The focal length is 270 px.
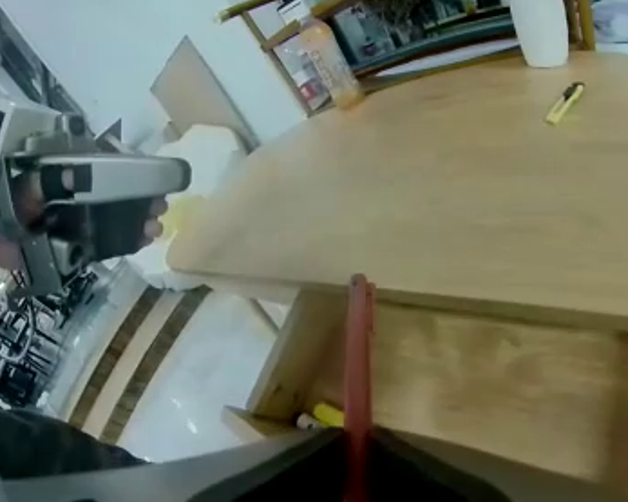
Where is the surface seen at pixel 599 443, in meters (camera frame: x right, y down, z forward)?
(0.199, 0.129, 0.099)

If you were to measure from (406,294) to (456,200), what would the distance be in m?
0.088

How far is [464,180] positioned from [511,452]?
221 mm

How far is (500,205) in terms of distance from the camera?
6.45 inches

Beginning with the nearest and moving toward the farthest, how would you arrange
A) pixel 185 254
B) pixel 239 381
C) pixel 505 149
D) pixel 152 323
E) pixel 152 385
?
pixel 505 149
pixel 185 254
pixel 239 381
pixel 152 385
pixel 152 323

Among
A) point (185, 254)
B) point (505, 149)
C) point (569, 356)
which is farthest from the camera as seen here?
point (185, 254)

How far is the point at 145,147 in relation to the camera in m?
1.865

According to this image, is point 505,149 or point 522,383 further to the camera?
point 505,149

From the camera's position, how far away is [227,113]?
4.564ft

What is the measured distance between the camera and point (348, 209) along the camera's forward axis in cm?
26.7

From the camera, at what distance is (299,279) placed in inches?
9.19

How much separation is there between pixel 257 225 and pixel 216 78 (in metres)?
1.258

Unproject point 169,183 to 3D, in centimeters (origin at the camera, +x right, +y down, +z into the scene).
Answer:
(-9.9, -4.7, 18.5)

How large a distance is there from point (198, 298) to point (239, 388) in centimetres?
66.2

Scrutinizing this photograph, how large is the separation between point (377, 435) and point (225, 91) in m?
1.550

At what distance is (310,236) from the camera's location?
273 millimetres

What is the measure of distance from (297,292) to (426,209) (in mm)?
148

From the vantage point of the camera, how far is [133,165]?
0.170m

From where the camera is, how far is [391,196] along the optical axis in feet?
0.795

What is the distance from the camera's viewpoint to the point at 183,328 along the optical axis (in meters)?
1.362

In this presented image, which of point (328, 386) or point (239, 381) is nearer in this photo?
point (328, 386)

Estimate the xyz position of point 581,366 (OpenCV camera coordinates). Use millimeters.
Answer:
(206, 83, 139)

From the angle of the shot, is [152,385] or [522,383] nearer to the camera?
[522,383]
